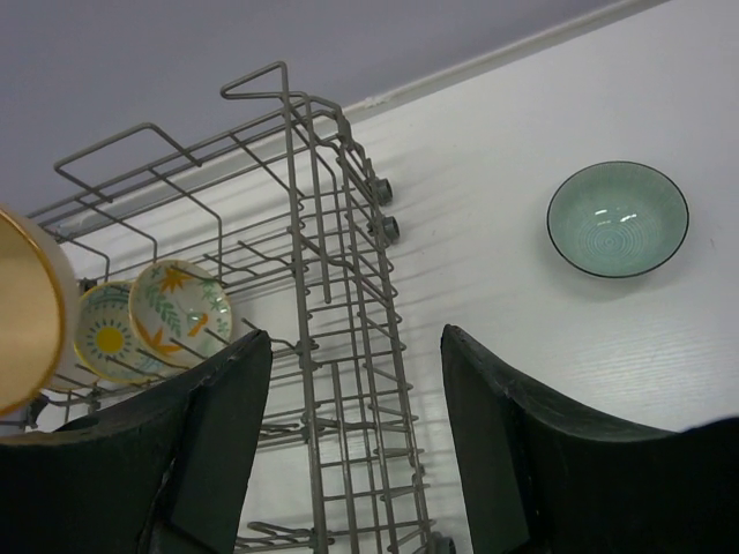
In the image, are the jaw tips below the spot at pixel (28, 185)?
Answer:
Yes.
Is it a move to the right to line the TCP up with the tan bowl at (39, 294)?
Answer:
No.
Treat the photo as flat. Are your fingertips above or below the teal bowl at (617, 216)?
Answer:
Below.
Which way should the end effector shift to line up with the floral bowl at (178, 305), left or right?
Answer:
left
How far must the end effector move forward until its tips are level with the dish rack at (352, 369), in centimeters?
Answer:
15.7
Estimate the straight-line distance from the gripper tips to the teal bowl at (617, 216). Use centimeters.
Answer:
37.0
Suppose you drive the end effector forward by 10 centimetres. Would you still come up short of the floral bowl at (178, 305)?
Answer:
Yes.
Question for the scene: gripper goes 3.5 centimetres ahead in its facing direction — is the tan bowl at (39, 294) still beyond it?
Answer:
Yes.
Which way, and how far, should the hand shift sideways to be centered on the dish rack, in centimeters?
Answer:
left by 1.4
